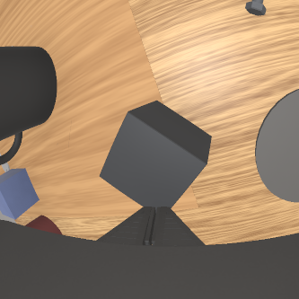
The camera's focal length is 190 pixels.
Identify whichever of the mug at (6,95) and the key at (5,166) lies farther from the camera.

the key

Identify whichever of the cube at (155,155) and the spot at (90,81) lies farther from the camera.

the spot at (90,81)

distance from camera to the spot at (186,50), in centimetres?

12.2 cm

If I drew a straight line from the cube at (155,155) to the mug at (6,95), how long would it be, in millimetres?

129 mm

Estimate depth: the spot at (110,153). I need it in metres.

0.113 m

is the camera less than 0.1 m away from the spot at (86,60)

nope

